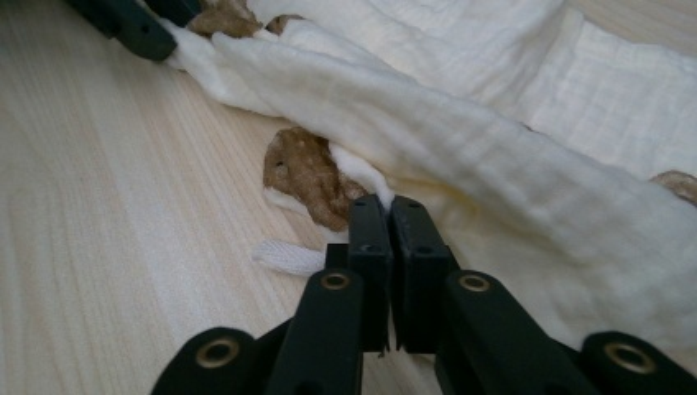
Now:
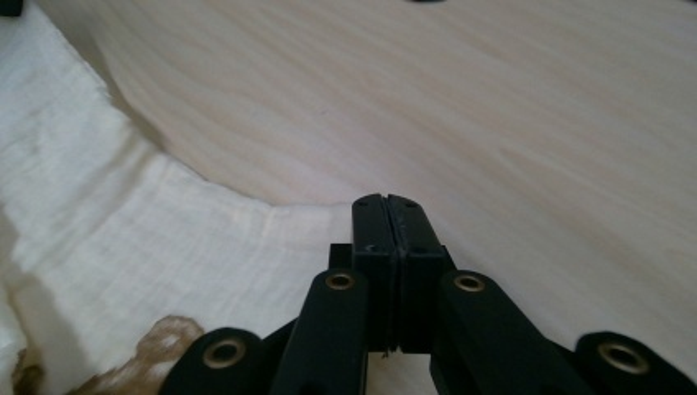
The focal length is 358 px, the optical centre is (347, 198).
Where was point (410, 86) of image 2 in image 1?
out of view
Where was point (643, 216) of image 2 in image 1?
out of view
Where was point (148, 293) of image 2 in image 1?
[624, 139]
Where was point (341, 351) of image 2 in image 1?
on the gripper
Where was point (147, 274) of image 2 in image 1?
[613, 121]
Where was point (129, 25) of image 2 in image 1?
out of view
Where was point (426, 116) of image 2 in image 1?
out of view
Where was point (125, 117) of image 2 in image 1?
out of view
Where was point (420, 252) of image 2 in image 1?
on the gripper
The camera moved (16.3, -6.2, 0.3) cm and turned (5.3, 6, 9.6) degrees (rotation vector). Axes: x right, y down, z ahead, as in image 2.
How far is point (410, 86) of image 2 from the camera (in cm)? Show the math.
Same point in image 1: out of view, so can't triangulate
Estimated depth ~ 18.7 cm
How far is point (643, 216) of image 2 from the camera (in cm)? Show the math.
Same point in image 1: out of view, so can't triangulate
Estimated depth ~ 14.1 cm
